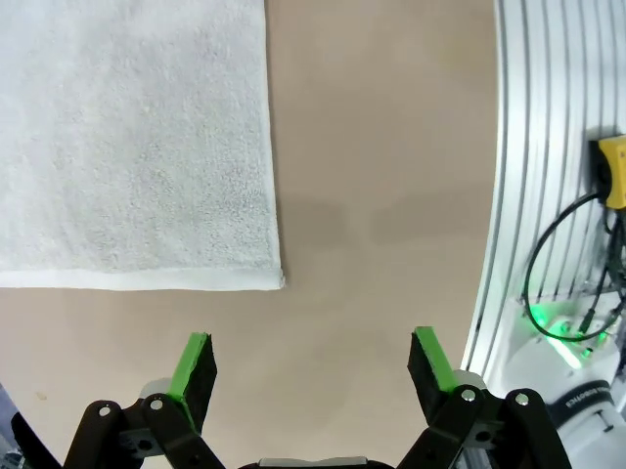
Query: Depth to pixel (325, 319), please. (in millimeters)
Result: 263 mm
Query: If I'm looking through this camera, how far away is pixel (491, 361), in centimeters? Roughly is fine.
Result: 45 cm
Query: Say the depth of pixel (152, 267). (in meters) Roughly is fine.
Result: 0.25 m
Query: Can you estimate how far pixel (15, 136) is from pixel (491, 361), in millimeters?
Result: 623 mm
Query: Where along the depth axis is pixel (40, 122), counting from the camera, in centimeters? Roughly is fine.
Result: 21 cm
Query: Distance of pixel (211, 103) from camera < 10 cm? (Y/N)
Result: N
